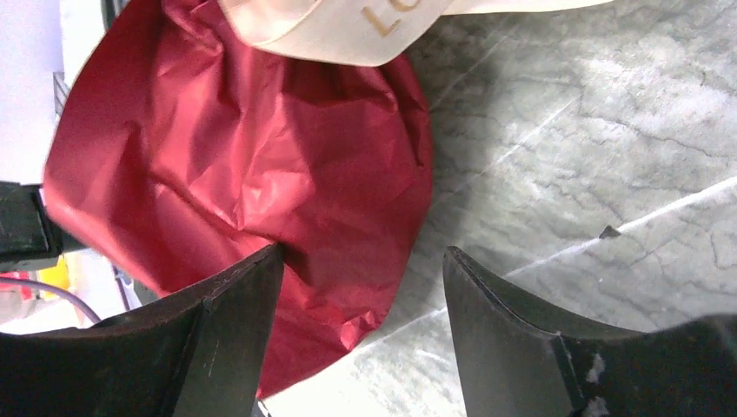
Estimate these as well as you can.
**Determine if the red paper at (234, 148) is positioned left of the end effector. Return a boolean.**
True

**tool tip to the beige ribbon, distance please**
8 centimetres.

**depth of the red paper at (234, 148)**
15 centimetres.

